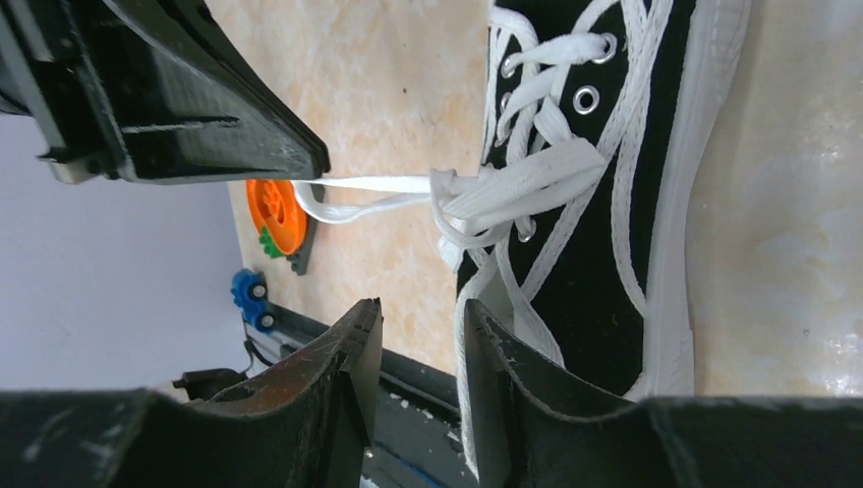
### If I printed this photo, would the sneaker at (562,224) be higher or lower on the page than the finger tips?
higher

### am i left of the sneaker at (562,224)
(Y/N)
Y

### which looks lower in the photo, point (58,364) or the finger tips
point (58,364)

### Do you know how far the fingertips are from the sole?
0.097m

